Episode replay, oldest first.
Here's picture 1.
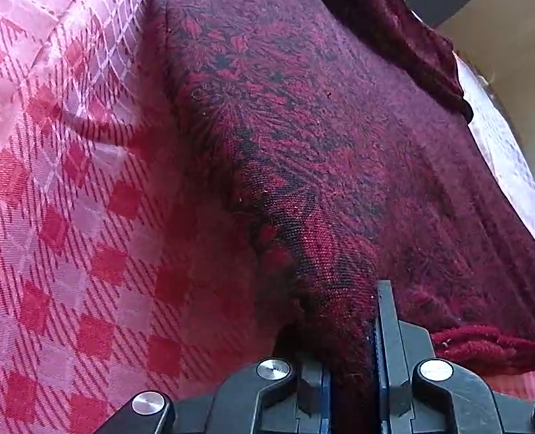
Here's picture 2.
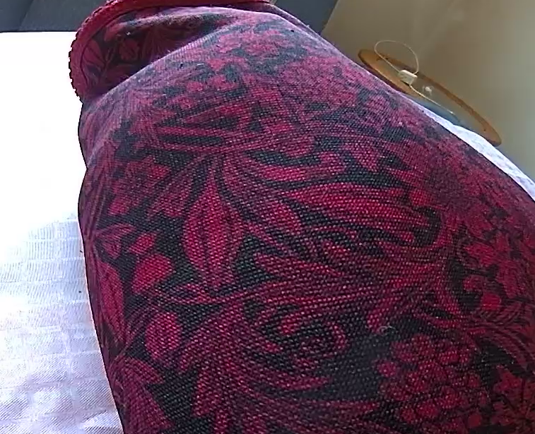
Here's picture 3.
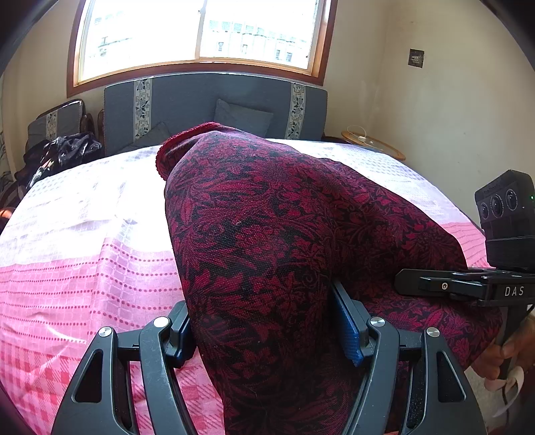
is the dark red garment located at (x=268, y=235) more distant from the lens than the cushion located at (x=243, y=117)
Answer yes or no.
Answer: No.
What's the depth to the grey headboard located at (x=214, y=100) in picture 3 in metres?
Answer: 1.018 meters.
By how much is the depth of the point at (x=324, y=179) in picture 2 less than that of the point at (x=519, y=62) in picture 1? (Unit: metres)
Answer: 1.615 meters.
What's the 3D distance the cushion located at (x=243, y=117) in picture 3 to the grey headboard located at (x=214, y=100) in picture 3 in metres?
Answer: 0.210 meters.
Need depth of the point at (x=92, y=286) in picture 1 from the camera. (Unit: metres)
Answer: 0.115 meters.
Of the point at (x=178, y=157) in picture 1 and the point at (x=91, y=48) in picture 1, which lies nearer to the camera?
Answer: The point at (x=91, y=48) in picture 1.
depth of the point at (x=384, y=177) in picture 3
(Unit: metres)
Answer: 0.497 meters.
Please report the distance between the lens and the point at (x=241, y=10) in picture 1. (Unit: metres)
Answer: 0.200 meters.
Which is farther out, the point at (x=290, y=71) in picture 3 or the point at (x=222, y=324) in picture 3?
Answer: The point at (x=290, y=71) in picture 3.
